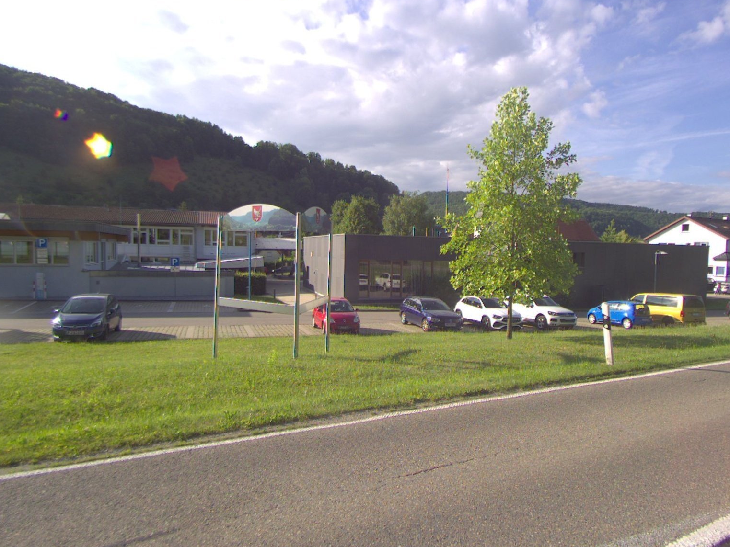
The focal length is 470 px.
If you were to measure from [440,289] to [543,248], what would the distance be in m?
20.2

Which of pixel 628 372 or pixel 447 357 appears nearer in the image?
pixel 628 372

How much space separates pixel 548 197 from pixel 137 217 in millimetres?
37766

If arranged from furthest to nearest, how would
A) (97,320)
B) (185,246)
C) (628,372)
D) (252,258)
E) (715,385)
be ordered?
(185,246) > (252,258) > (97,320) > (628,372) > (715,385)

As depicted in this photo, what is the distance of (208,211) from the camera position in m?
54.7

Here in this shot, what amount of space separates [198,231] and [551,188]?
42164 millimetres

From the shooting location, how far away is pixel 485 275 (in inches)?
576

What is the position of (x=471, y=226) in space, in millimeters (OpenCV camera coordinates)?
(3572, -1522, 15832)

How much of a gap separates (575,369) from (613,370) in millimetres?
766

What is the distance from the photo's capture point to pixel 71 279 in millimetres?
30745

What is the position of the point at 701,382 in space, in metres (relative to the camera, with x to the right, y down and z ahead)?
(4.95, 1.55, 6.92)

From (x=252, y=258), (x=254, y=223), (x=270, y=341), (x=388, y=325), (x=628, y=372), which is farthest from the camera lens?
(x=252, y=258)

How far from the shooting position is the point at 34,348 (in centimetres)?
1428

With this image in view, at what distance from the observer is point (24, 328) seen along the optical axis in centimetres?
1890

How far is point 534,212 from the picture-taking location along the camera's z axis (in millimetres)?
14962

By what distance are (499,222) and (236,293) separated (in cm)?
2388

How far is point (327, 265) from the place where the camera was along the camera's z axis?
12815 millimetres

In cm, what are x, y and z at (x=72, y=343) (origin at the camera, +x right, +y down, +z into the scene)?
(-945, 218, 1527)

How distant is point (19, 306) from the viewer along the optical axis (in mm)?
26147

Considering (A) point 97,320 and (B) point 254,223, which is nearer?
(B) point 254,223

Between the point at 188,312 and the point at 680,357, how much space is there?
23.3m

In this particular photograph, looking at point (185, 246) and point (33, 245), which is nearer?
point (33, 245)

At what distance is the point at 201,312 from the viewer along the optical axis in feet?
86.0
